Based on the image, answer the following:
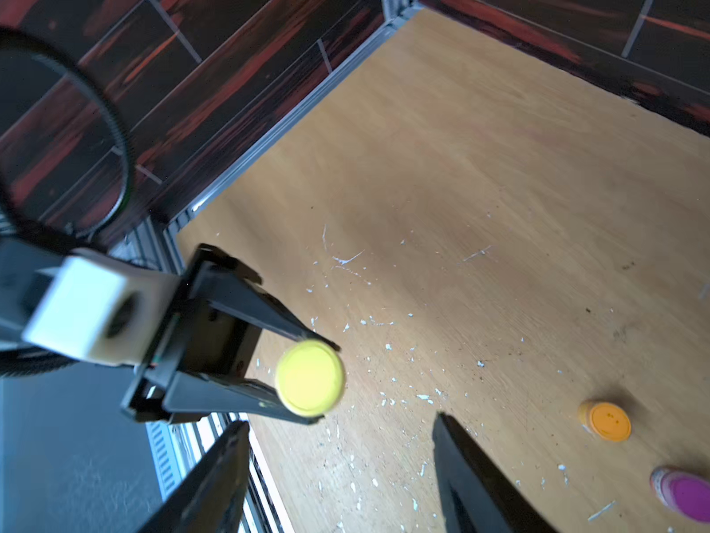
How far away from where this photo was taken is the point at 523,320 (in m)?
0.388

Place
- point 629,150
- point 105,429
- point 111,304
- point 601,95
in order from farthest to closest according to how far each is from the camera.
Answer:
point 105,429
point 601,95
point 629,150
point 111,304

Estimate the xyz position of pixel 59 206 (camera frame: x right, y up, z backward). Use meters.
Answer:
(-0.589, 0.111, -0.548)

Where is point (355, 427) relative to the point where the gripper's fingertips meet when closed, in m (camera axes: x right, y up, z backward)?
(0.005, -0.151, -0.307)

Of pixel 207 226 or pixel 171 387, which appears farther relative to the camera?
pixel 207 226

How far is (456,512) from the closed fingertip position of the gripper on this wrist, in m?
0.039

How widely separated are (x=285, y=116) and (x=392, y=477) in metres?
0.693

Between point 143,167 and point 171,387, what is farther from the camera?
point 143,167

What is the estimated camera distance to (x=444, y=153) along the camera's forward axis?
1.633ft

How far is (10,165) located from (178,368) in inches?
24.41

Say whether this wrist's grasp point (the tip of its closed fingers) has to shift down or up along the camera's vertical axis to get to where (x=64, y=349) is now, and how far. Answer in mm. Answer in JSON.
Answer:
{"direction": "up", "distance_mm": 24}

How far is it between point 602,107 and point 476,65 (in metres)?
0.204

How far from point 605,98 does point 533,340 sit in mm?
347

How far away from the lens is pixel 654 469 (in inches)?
12.33

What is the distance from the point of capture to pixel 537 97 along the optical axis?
482 millimetres

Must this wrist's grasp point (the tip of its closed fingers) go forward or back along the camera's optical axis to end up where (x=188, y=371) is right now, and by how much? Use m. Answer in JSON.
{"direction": "forward", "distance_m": 0.069}

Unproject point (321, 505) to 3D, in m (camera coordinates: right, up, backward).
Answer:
(-0.045, -0.287, -0.383)

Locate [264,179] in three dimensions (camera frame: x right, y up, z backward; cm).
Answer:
(-18.8, 16.9, -60.3)

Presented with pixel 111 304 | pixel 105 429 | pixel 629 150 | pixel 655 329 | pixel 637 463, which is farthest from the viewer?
pixel 105 429

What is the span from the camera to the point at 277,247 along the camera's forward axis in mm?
537

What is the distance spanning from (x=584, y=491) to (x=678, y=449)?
0.095 m

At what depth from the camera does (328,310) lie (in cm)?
46.8

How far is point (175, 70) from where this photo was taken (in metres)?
0.523

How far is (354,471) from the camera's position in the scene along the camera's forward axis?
1.264ft

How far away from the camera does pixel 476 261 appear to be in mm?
427

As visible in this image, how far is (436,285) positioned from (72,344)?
398mm

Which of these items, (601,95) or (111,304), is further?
(601,95)
